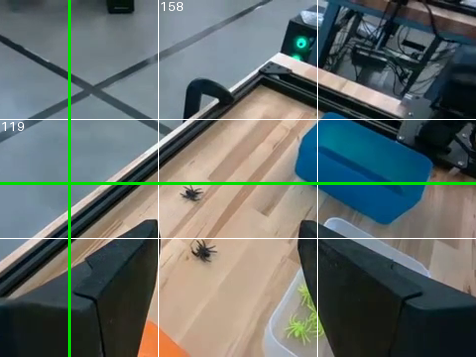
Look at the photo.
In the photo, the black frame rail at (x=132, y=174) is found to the left of the gripper.
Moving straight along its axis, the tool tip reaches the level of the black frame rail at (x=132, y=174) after thirty-seven centimetres.
